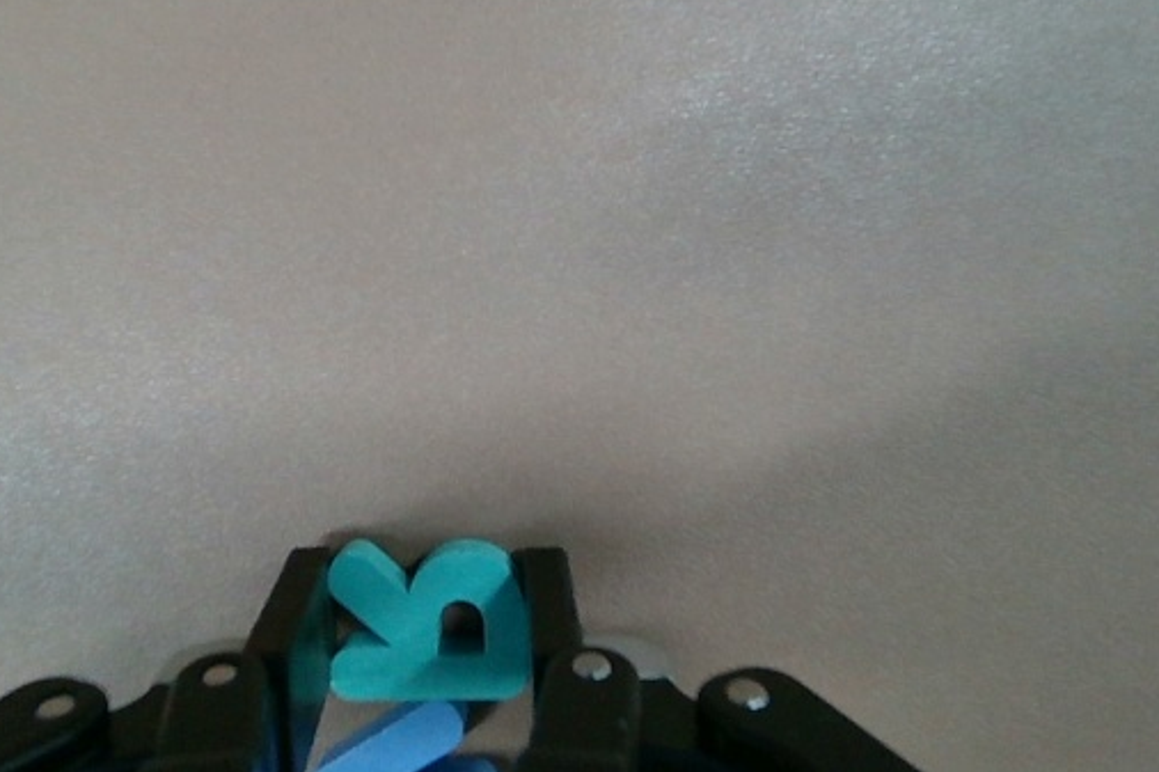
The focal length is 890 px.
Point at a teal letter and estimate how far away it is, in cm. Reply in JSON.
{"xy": [422, 621], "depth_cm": 15.2}
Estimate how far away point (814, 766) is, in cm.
9.4
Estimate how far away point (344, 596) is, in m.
0.152
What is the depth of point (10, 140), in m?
0.168
